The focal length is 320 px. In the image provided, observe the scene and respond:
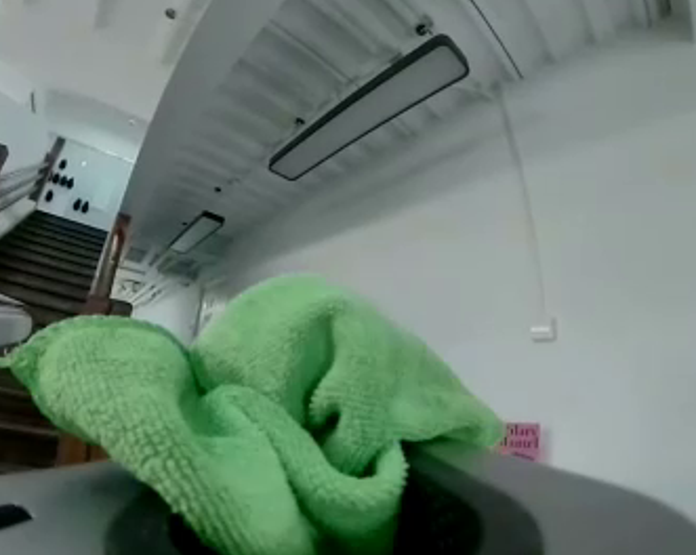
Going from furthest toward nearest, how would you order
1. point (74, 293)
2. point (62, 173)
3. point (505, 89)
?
point (62, 173) > point (74, 293) > point (505, 89)

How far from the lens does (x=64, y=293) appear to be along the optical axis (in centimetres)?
286.4

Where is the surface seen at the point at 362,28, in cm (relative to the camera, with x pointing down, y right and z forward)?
(-112.9, 8.0, 122.1)

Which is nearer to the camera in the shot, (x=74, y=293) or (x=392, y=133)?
(x=392, y=133)

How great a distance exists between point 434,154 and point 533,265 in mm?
860

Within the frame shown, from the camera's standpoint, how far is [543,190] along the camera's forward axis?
1214mm

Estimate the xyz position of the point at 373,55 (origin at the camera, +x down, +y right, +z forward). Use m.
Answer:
(-1.082, 0.134, 1.363)

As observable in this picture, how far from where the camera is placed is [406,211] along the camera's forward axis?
68.81 inches

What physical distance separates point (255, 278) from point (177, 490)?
9.604ft

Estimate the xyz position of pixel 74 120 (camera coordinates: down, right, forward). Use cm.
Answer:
(-263.0, -456.4, 393.7)

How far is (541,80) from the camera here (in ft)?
4.244

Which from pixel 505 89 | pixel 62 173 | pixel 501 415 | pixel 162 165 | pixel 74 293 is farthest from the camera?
pixel 62 173

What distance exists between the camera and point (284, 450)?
7.4cm

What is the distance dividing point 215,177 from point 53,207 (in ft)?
15.285

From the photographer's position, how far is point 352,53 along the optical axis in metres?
1.354

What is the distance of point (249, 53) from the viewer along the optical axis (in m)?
1.342

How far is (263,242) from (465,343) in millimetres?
2152

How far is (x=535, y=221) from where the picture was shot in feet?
4.000

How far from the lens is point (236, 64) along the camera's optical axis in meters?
1.399

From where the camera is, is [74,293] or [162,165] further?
[74,293]

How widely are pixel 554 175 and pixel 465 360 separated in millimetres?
867

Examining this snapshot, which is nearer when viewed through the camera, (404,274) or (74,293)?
(404,274)

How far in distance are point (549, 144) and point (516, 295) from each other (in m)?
0.693
